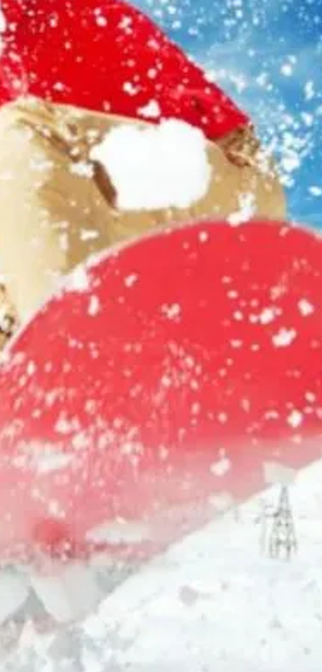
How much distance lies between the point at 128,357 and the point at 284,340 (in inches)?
19.1

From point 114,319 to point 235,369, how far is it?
402 mm

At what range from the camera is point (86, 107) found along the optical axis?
265cm

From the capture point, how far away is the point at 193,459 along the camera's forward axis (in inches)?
91.8

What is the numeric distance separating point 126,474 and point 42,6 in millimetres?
1448

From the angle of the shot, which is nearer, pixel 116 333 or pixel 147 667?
pixel 116 333

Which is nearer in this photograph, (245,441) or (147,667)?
(245,441)

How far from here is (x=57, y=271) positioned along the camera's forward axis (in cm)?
224

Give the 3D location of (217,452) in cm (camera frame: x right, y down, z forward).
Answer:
(15, 31, 237)

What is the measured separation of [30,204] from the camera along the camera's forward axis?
2.28 meters

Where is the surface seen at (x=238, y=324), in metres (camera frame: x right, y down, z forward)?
(0.20, -0.03, 2.34)

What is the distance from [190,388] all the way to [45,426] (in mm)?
408

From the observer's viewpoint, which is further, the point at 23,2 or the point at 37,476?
the point at 23,2

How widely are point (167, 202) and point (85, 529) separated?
3.09 feet

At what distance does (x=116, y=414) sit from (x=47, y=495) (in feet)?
0.85

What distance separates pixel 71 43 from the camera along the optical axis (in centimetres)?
268

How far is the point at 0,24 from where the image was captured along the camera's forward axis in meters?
2.59

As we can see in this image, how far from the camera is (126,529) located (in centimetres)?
232

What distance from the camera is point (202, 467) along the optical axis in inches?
92.8

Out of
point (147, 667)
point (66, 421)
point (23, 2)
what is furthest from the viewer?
point (147, 667)

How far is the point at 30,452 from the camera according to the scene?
2.11m

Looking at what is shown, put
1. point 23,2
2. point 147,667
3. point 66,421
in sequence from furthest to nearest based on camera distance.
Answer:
point 147,667 → point 23,2 → point 66,421

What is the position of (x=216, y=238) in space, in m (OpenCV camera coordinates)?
(0.14, -0.25, 2.23)
